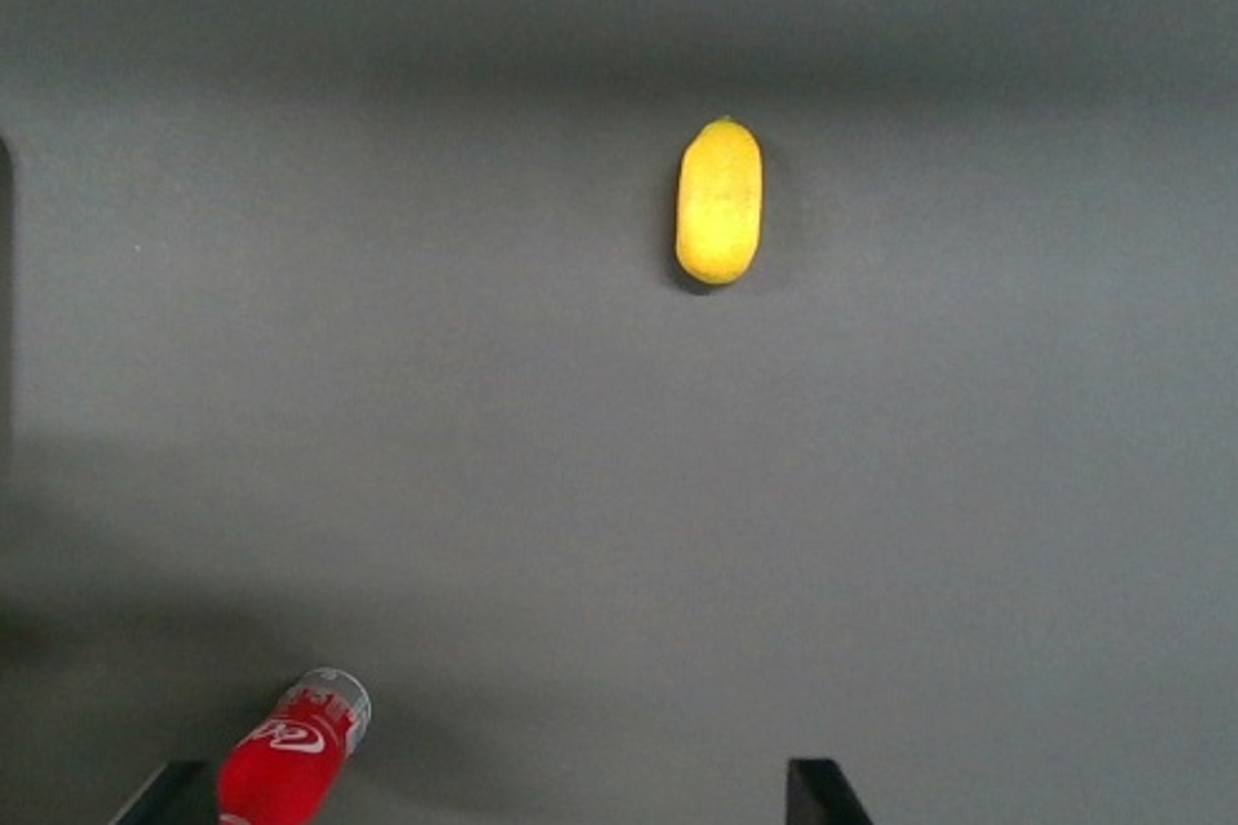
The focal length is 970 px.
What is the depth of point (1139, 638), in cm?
58.7
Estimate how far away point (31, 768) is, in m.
0.610
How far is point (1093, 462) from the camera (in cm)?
57.7
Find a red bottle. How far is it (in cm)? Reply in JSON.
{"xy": [276, 778], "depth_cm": 46.7}
